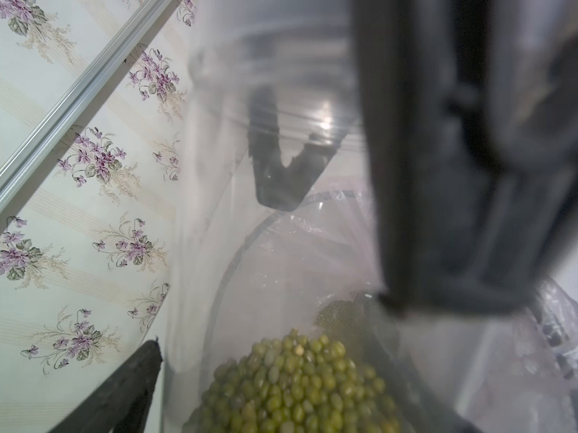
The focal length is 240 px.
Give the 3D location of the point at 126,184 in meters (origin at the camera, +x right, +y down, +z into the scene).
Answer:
(-0.374, -0.068, 0.521)

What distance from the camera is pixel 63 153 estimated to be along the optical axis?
41.9 centimetres

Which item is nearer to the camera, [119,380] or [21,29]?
[119,380]

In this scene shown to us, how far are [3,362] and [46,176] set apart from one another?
314 mm

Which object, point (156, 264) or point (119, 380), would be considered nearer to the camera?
point (119, 380)

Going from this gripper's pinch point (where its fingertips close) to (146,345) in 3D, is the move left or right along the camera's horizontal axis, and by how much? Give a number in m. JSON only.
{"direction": "left", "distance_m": 0.042}

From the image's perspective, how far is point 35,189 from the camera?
0.390 m

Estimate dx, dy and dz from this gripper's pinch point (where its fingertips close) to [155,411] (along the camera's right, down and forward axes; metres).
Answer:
(-0.171, 0.198, 0.219)

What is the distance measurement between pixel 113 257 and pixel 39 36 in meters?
0.405

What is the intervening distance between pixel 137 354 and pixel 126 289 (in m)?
0.584

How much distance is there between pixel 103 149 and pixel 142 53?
0.225 meters

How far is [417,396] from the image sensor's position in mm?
70

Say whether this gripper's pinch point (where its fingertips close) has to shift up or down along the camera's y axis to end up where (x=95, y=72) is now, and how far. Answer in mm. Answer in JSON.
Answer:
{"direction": "up", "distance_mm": 302}

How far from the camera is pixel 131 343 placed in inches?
22.27

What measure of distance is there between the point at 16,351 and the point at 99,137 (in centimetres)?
40.3

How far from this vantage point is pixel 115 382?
6.6 cm

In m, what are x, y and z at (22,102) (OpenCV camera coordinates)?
(-0.452, -0.182, 0.364)

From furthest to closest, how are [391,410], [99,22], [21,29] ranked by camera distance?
1. [99,22]
2. [21,29]
3. [391,410]

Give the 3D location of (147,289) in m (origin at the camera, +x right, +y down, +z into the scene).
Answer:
(-0.363, 0.175, 0.586)

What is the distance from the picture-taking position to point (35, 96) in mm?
376

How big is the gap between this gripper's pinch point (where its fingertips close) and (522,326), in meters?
0.147

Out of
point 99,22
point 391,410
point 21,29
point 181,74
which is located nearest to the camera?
point 391,410

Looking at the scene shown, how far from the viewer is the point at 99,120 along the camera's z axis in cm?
46.2

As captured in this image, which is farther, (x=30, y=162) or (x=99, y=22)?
(x=99, y=22)

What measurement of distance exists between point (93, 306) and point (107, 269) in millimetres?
78

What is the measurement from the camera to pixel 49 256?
1.369 ft

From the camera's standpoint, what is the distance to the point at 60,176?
42.0cm
